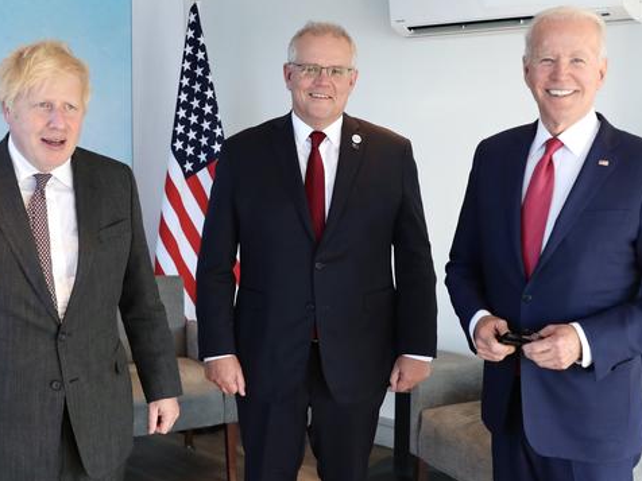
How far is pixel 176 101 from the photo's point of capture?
18.1ft

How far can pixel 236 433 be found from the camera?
4.28m

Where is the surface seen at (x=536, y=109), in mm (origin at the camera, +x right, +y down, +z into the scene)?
(990, -602, 4001)

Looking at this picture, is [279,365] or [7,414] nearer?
[7,414]

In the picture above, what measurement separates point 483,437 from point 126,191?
182 centimetres

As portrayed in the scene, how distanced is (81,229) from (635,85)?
104 inches

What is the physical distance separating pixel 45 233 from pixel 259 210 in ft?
2.34

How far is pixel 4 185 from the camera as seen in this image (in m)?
1.87

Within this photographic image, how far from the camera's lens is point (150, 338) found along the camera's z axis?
217cm

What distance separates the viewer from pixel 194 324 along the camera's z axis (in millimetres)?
4468

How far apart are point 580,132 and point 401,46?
98.1 inches

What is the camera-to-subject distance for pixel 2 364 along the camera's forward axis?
1.85m

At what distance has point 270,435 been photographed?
246 cm

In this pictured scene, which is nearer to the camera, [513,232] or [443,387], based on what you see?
[513,232]

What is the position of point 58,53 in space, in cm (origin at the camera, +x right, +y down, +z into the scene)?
(-59, -42, 190)

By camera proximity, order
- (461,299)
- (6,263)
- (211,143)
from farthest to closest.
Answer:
(211,143) > (461,299) > (6,263)

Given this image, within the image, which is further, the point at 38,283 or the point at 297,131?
the point at 297,131

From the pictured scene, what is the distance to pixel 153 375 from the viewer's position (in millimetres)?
2149

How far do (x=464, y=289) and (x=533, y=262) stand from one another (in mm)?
222

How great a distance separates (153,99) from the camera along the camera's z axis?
5.41 meters

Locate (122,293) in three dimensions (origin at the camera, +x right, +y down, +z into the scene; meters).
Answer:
(-0.50, 0.13, 2.16)

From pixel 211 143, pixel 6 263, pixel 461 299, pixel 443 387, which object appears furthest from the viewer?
pixel 211 143

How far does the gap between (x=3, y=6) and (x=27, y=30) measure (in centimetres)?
17
